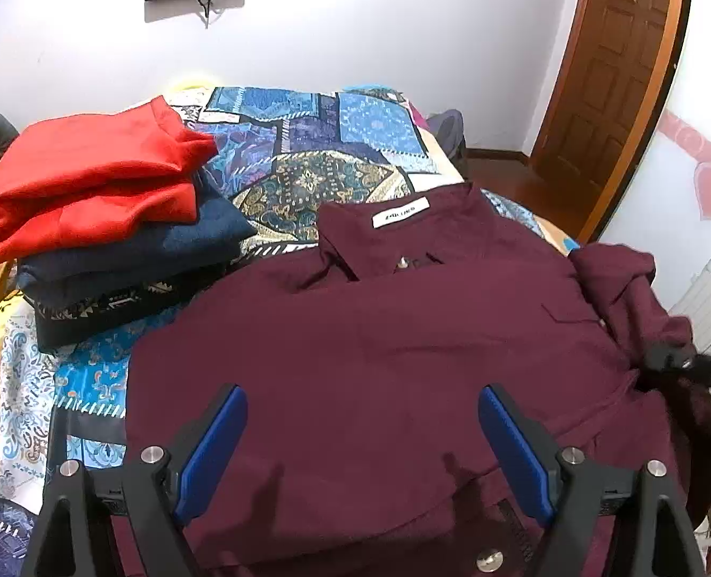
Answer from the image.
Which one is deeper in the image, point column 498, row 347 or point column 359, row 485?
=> point column 498, row 347
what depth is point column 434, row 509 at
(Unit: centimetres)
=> 13.2
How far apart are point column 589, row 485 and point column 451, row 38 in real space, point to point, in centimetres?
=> 190.5
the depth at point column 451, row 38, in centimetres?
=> 129.9
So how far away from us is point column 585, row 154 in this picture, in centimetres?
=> 155.7
